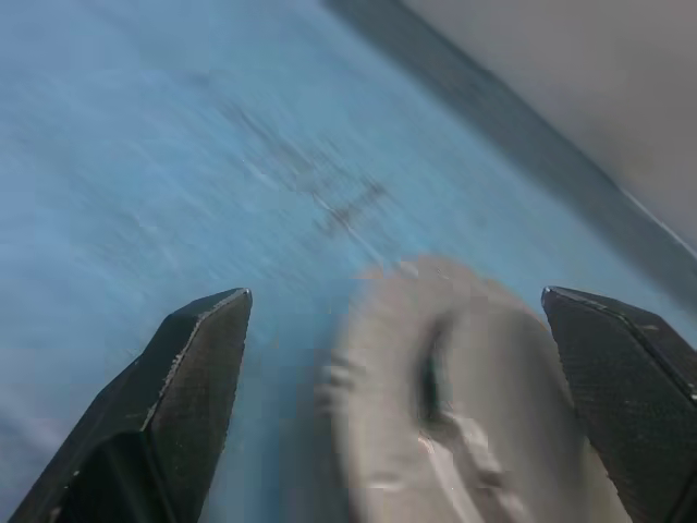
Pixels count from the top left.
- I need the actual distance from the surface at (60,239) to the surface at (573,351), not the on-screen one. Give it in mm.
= 130
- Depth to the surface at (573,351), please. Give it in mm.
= 92
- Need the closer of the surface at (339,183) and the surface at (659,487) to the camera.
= surface at (659,487)
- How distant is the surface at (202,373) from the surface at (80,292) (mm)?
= 54
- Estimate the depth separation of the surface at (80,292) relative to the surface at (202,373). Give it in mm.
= 31
